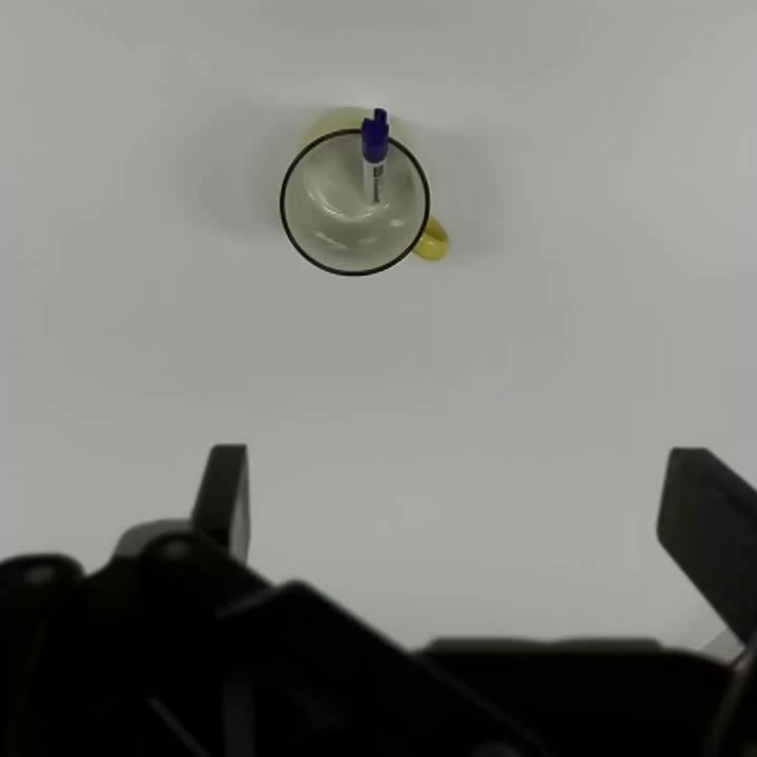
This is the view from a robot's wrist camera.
mug (x, y)	(x=322, y=195)
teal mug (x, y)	No teal mug visible.
